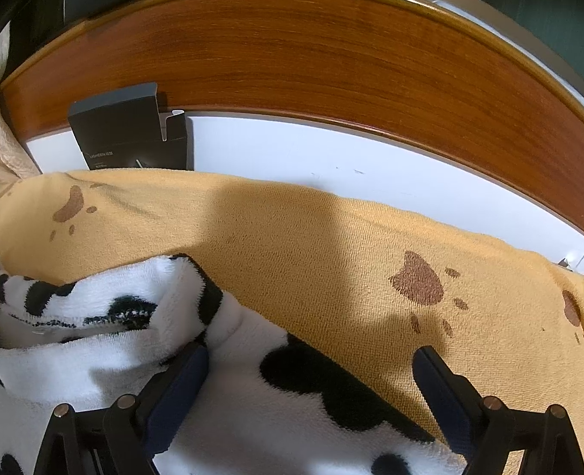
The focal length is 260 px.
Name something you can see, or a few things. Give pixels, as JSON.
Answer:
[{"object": "black box", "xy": [131, 129]}, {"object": "wooden board", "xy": [307, 56]}, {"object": "towel", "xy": [328, 245]}]

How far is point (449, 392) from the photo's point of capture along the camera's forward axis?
67 mm

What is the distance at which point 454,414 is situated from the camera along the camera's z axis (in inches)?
2.35

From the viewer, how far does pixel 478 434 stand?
0.04 meters

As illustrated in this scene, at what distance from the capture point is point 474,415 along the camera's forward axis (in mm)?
52

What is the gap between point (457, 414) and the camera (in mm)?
58

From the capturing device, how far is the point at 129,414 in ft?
0.18
